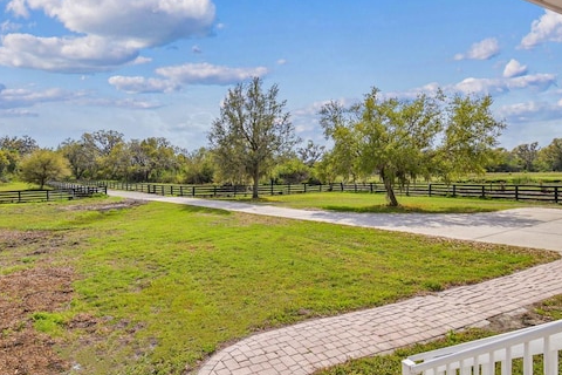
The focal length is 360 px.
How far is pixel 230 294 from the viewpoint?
5.90 m

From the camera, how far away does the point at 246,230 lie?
11.8 meters

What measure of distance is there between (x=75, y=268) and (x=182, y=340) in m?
4.55

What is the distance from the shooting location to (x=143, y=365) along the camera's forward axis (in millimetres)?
3850

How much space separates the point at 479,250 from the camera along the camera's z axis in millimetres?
8524

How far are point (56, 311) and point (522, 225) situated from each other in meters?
12.5

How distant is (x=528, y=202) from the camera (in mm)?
18138

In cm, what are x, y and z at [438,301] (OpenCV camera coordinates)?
(230, 167, 559)

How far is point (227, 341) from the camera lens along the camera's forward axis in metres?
4.36

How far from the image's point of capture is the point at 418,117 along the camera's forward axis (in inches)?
635

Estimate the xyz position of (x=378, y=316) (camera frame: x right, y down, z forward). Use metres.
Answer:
(1.29, 1.71, 5.02)

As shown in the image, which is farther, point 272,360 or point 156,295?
point 156,295

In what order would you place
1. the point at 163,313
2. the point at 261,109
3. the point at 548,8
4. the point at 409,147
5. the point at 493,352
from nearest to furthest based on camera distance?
the point at 493,352, the point at 548,8, the point at 163,313, the point at 409,147, the point at 261,109

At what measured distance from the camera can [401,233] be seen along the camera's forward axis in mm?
10508

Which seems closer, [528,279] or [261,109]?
[528,279]

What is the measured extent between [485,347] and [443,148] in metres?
15.4

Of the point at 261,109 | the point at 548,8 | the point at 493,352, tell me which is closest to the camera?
the point at 493,352

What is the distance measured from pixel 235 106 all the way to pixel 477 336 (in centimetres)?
2089

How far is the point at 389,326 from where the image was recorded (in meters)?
4.72

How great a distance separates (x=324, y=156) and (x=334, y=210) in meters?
2.70

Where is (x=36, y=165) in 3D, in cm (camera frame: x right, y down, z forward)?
(-3155, -280, 4480)

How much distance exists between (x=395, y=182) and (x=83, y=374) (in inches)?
591

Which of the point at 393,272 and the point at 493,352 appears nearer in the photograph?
the point at 493,352
